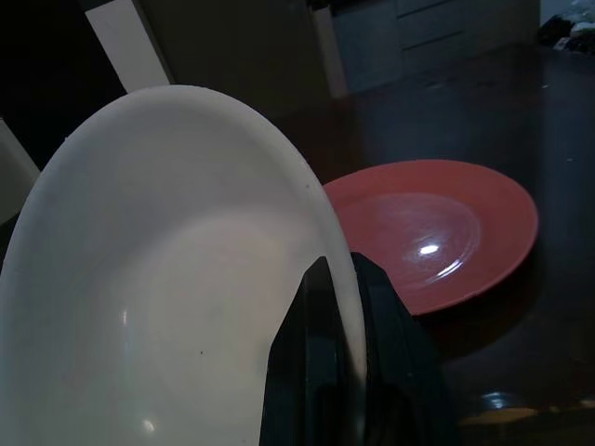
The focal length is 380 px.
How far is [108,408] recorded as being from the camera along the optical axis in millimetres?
134

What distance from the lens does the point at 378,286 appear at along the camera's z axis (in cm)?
8.1

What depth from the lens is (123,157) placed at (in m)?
0.123

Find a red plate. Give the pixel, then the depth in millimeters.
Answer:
(437, 228), 310 millimeters

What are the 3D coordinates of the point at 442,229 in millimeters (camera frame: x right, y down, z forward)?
(115, 10, 307)

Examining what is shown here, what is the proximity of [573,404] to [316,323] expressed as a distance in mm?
193

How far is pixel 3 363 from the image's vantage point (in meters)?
0.124

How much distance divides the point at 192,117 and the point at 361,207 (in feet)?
0.902

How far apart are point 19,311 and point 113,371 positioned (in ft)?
0.124

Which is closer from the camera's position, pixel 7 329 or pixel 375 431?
pixel 375 431

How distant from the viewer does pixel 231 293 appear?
131mm

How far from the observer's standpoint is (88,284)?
0.140 m

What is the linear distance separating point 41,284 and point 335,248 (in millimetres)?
113

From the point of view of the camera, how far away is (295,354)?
0.069 m

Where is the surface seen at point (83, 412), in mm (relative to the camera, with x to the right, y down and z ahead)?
(-76, 68, 131)

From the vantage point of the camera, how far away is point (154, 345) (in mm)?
140

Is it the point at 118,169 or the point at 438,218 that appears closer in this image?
the point at 118,169

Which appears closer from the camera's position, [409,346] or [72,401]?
[409,346]
